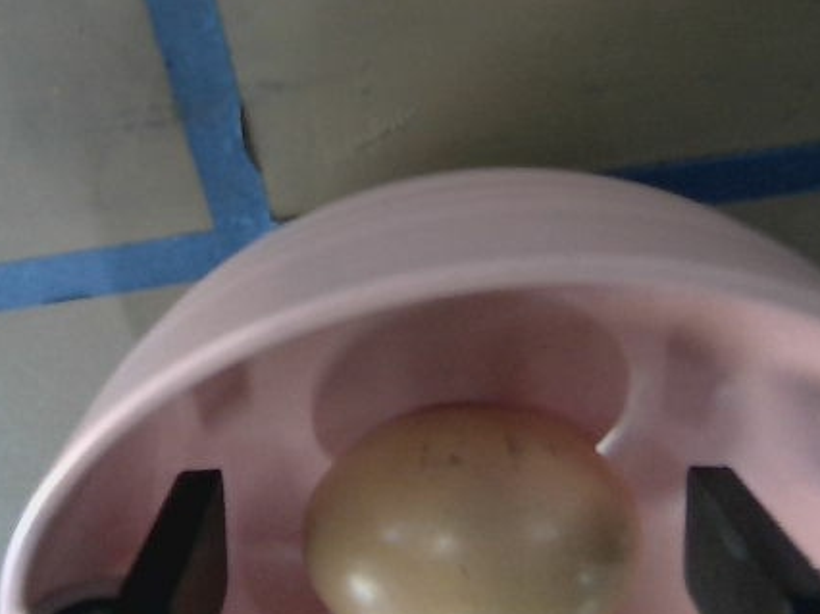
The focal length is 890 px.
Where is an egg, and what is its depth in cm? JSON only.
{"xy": [474, 520], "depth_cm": 13.5}
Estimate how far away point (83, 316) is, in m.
0.157
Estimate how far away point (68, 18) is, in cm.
13.0
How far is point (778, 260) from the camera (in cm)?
10.2
